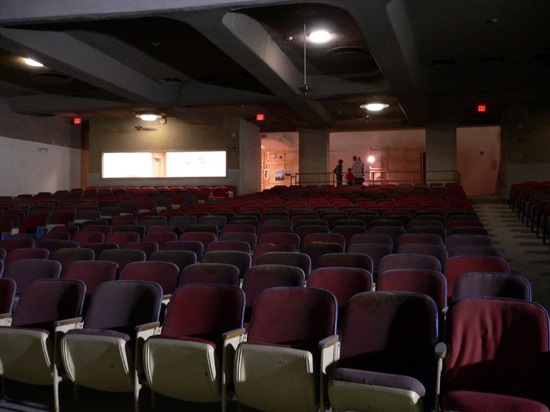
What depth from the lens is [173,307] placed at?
3416 mm

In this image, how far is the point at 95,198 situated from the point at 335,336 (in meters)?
10.9

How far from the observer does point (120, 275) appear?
14.3 feet

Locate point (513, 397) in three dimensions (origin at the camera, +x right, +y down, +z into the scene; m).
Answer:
(1.10, 0.88, 2.30)

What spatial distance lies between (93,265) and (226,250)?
4.18 feet

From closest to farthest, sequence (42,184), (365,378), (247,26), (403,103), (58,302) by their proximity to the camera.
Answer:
(365,378) → (58,302) → (247,26) → (403,103) → (42,184)

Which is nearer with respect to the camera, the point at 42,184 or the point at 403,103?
the point at 403,103

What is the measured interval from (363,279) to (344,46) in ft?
25.7

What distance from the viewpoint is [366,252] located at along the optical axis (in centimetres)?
531

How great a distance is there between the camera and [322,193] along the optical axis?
13.7 metres

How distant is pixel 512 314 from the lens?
2643 millimetres

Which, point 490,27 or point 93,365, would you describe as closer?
point 93,365

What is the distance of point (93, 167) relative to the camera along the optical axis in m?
18.5

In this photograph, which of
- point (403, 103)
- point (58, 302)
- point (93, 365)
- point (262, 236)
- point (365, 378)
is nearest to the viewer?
point (365, 378)

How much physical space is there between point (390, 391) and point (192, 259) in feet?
9.45

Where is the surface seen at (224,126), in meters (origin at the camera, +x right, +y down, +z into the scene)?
(-1.77, -2.80, 17.48)

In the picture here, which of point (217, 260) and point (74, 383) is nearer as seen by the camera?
point (74, 383)

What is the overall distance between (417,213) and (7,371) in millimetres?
6263

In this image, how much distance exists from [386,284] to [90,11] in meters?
5.84

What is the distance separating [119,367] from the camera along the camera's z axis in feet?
9.80

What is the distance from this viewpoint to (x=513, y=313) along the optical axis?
2.64m

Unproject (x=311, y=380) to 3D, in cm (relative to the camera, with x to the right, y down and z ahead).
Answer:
(19, 92, 264)

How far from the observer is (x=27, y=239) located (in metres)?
6.06
